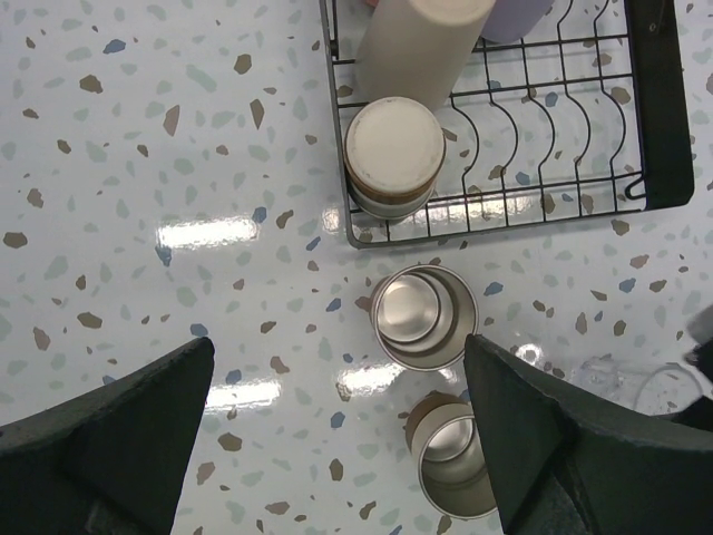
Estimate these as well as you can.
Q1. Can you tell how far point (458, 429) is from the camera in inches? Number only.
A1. 15.7

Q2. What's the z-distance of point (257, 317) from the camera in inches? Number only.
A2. 15.1

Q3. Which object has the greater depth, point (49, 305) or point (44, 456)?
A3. point (49, 305)

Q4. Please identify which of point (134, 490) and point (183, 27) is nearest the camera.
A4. point (134, 490)

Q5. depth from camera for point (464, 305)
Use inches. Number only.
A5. 13.3

